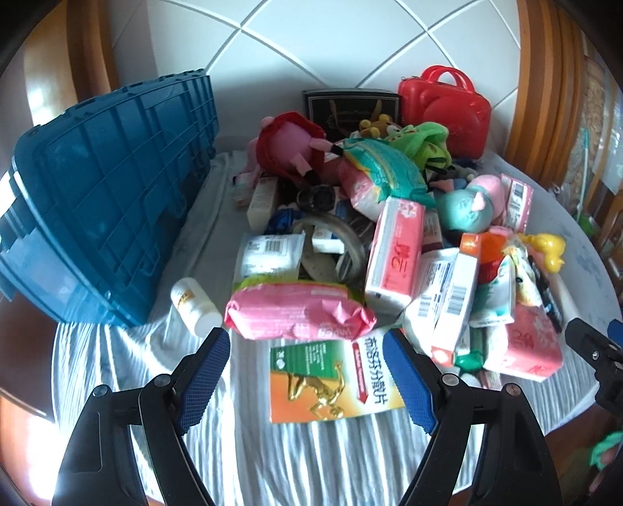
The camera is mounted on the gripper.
When the blue crate at (x=128, y=159) is moved to the pink tissue pack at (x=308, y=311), does it go right or left in the photo?
right

The blue crate at (x=128, y=159) doesn't move. Which direction in the frame, up or down, does the pink tissue pack have to travel to reach it?
up

